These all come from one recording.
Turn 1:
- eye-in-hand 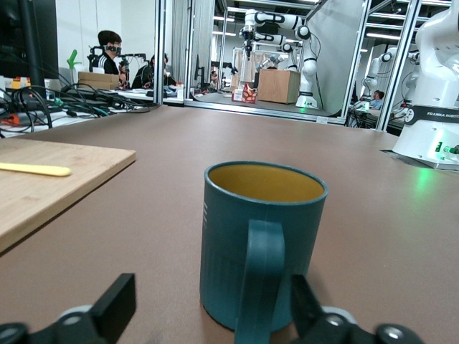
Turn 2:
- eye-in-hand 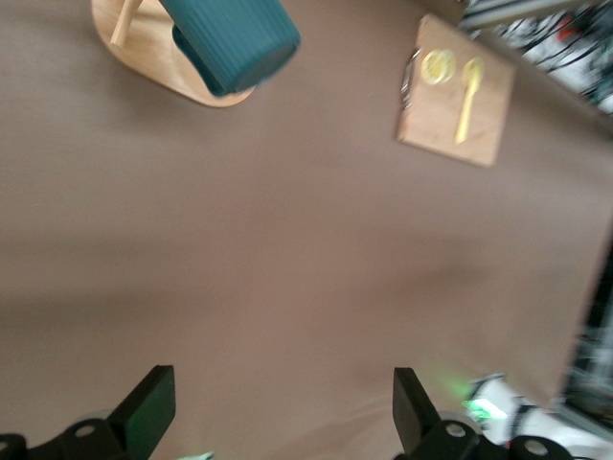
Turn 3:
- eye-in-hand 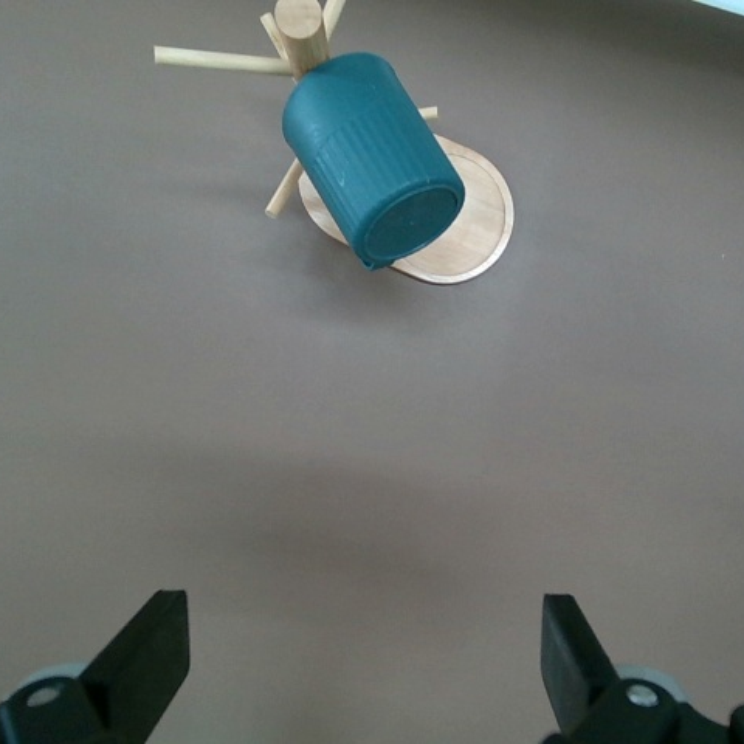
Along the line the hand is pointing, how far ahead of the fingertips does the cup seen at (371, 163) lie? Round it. 18cm
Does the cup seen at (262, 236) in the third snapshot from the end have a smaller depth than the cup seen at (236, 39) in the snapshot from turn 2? yep
